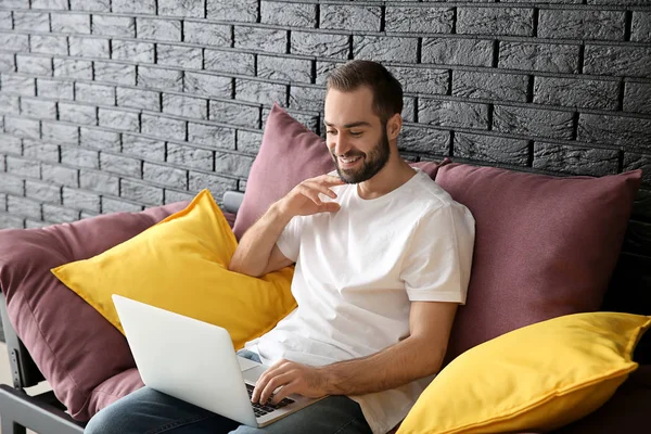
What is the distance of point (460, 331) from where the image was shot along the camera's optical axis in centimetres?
186

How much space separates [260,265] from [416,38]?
0.75 meters

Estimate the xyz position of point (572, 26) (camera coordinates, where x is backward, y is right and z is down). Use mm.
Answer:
(-2055, 586, -452)

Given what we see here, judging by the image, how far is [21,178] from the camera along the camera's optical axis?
12.0ft

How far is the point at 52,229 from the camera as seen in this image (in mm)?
2354

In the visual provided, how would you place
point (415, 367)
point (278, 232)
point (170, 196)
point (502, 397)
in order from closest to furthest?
point (502, 397)
point (415, 367)
point (278, 232)
point (170, 196)

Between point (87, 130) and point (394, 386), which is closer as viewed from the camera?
point (394, 386)

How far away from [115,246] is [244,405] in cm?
85

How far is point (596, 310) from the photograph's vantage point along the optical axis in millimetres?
1772

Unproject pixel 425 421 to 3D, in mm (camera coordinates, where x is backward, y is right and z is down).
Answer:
(-1423, 165, 337)

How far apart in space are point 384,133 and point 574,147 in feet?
1.58

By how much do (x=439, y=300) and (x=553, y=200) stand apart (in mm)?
317

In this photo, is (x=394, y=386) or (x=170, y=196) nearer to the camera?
(x=394, y=386)

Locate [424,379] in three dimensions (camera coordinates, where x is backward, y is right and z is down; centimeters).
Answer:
(-190, 22, 36)

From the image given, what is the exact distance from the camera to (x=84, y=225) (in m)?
2.40

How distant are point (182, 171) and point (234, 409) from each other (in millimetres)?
1551

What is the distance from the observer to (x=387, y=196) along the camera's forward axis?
6.48 ft

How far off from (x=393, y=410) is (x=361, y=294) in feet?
0.87

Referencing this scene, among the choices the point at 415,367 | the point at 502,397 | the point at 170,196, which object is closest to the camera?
the point at 502,397

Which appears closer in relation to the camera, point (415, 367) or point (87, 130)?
point (415, 367)

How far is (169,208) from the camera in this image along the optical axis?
102 inches

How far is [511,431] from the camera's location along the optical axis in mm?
1371

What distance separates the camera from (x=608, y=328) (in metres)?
1.53
